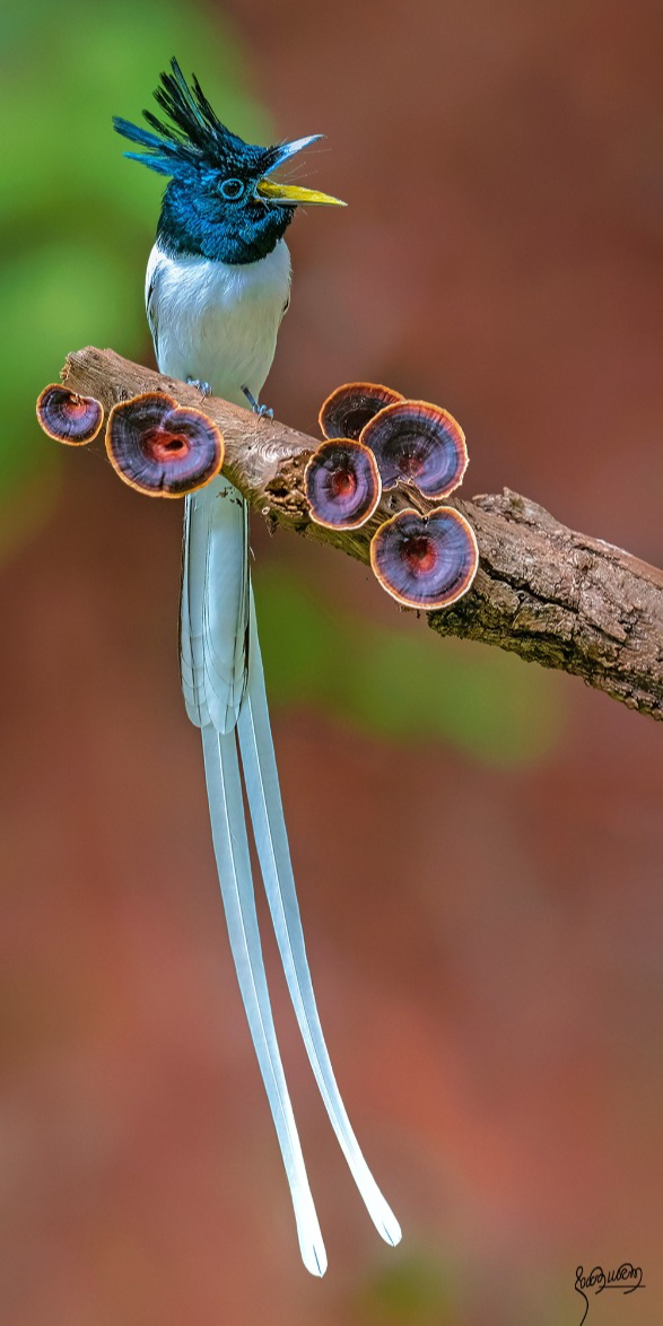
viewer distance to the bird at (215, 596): 66.2 centimeters
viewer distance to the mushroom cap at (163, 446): 53.0 centimeters
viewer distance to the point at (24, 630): 83.3 centimeters
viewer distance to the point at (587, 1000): 84.6 centimeters
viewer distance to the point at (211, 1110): 82.1 centimeters
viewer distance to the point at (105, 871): 84.3 centimeters
